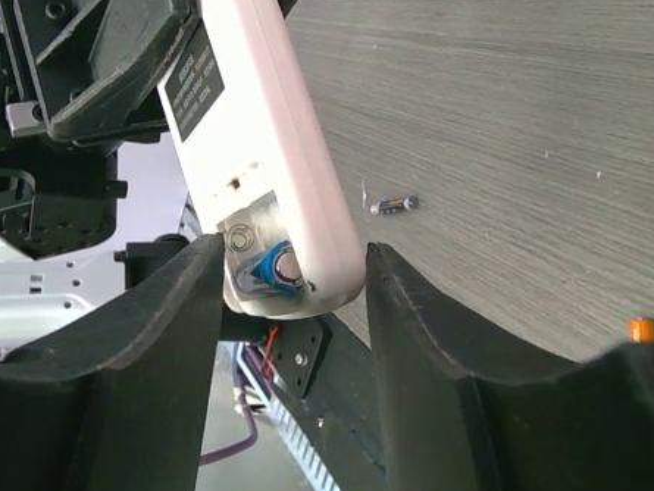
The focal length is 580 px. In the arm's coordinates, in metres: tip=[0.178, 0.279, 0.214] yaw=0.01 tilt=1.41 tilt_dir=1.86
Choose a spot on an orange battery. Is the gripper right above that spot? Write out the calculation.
Orange battery: at (642, 328)
Where the gripper would land: (292, 251)
Offset right in the image ≈ -0.021 m (as if seen from straight overhead; perspective puts the point's pixel right of the landing spot)
Offset up in the image ≈ -0.005 m
Image right, in the arm's axes = (cos(yaw), sin(yaw)) = (cos(0.01), sin(0.01)) = (1.000, 0.010)
Image up, in the arm's axes = (-sin(yaw), cos(yaw)) = (-0.010, 1.000)
Move = offset right × image right + offset up × image up = -0.021 × (1.000, 0.010) + (-0.005) × (-0.010, 1.000) = (-0.021, -0.005) m
Target = tip + move = (0.178, 0.279) + (-0.021, -0.005) = (0.157, 0.274) m
Length of the move = √((-0.021)² + (-0.005)²) = 0.022 m
Lined up (within 0.02 m)? 0.022 ≥ 0.02, so no
